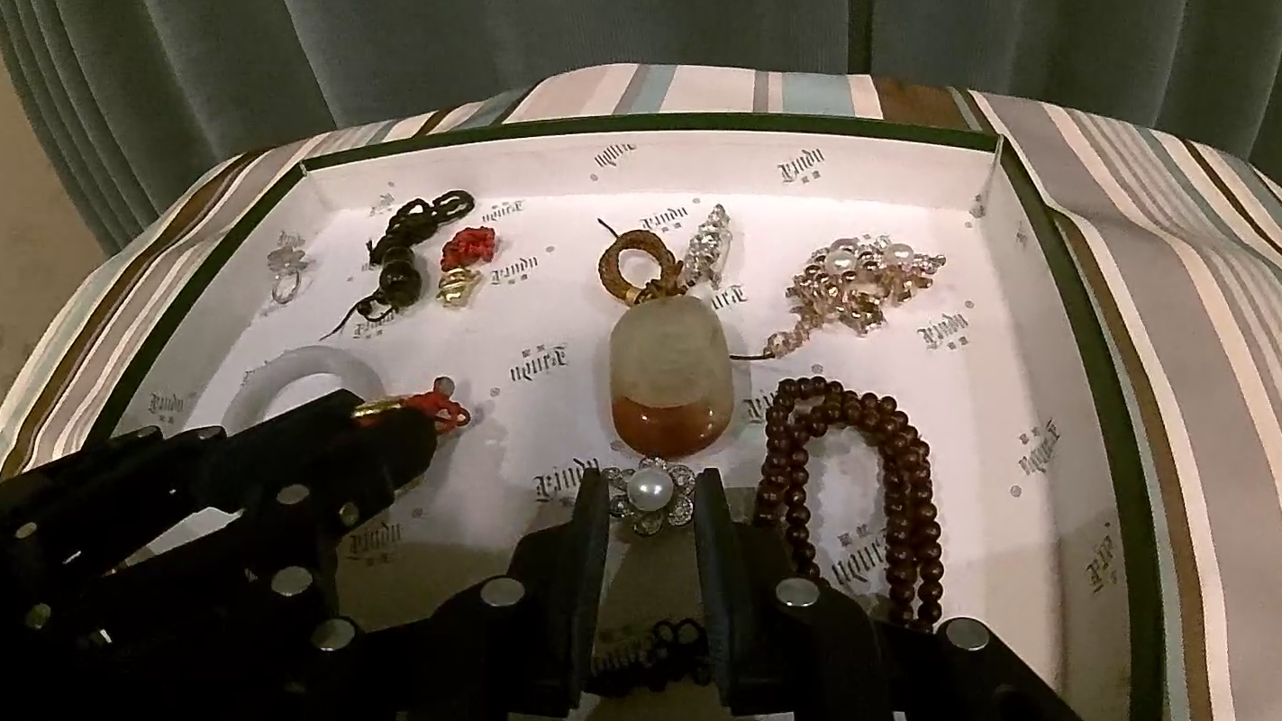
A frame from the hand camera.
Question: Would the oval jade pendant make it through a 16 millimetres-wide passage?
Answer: No.

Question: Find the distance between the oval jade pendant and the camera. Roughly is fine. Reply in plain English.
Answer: It's about 149 millimetres away.

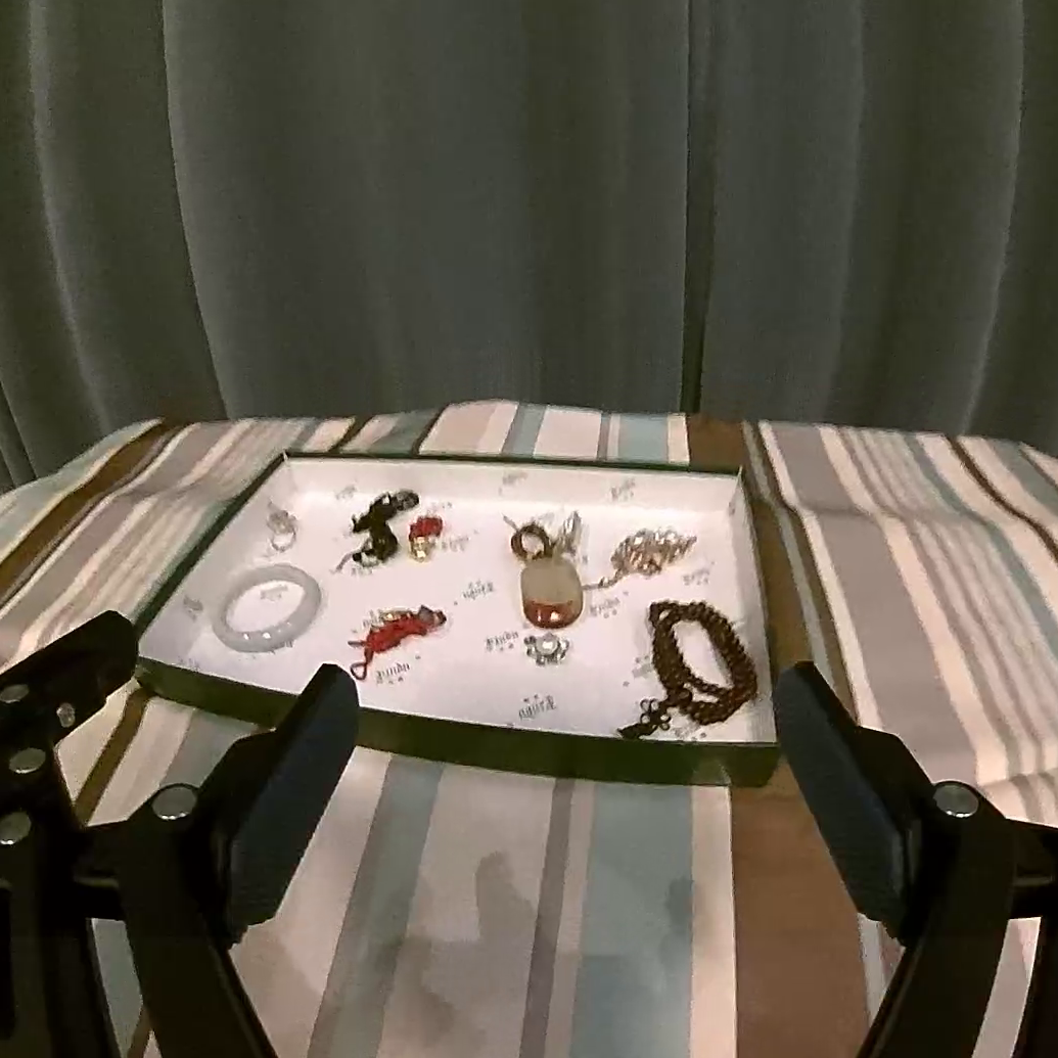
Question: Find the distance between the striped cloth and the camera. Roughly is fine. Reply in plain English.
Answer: It's about 184 millimetres away.

